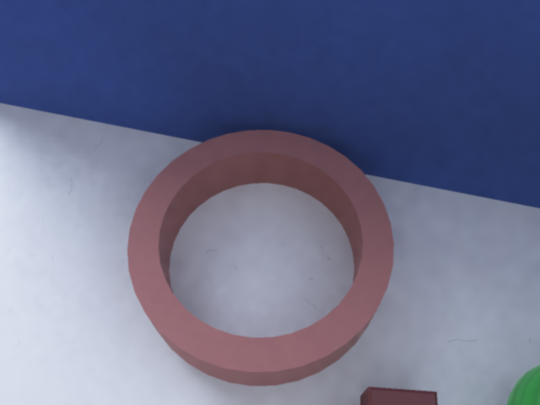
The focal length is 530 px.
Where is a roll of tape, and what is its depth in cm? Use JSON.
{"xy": [242, 168], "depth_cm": 22.7}
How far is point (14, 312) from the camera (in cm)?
21.0
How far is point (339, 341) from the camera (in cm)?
18.0
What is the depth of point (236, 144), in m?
0.220
